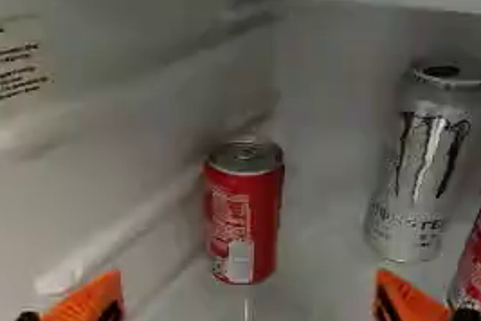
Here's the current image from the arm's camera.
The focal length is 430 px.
> Locate the small red can @ (244,213) first; is the tall silver can @ (426,163) on its left or right side in the image?
right
> Quick check: is the small red can @ (244,213) more than 3 centimetres wide? Write 1 for yes and 0 for no.
1
> For moving the small red can @ (244,213) to the tall silver can @ (426,163), state the direction in the image: up or down.
up
